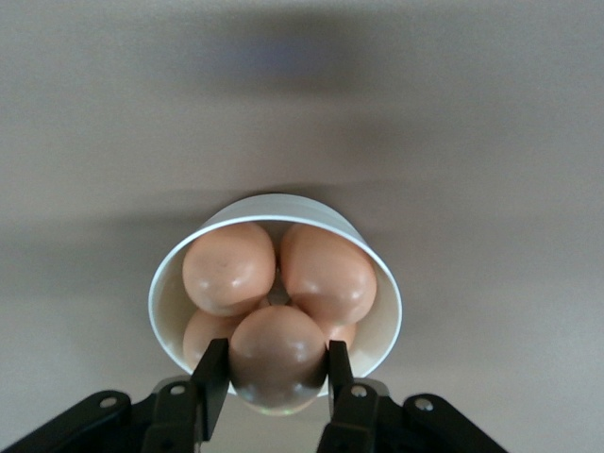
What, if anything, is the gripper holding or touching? The gripper's fingers are positioned on either side of an egg and appear to be gripping it.
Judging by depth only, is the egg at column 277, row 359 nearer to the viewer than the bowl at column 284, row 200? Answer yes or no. yes
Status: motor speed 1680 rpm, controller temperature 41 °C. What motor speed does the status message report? 1680 rpm
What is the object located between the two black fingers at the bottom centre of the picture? A brown egg
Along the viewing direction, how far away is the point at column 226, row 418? about 0.295 m
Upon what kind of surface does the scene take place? The scene takes place on a plain, smooth, light grey surface.
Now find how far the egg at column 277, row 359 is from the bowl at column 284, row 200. about 0.075 m
